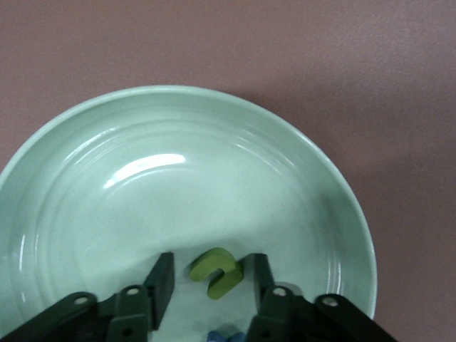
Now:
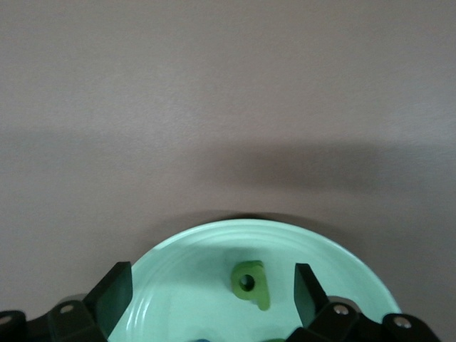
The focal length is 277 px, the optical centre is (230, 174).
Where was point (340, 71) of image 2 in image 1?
out of view
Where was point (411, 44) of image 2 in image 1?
out of view
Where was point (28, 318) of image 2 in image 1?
on the gripper
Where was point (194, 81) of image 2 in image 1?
out of view
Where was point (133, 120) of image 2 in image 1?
out of view
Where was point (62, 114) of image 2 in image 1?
out of view
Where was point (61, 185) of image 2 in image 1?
out of view
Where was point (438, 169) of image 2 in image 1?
out of view
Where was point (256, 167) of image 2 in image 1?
[95, 56]
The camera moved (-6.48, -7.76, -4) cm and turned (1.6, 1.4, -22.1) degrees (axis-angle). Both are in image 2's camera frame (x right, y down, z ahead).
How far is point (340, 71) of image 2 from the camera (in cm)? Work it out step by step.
Match in image 1: out of view, so can't triangulate
Depth ≈ 17.6 cm
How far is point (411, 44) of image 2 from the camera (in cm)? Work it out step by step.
Match in image 1: out of view, so can't triangulate
Depth ≈ 17.2 cm
